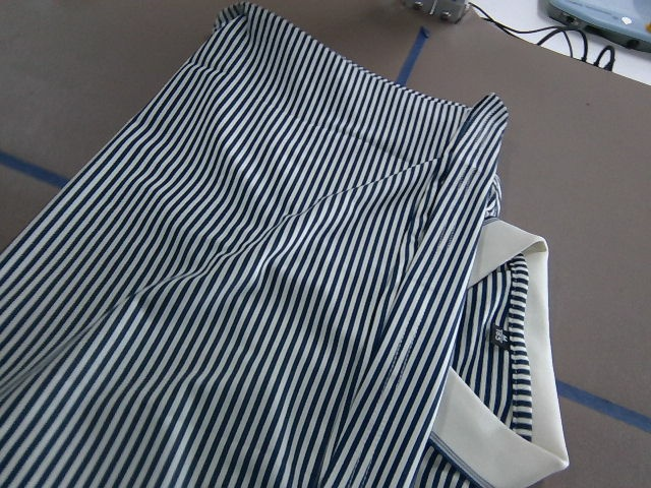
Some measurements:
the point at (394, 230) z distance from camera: 335 millimetres
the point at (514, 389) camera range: 284 millimetres
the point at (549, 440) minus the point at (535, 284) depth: -60 millimetres
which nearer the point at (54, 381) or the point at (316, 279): the point at (54, 381)
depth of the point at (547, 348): 301 millimetres
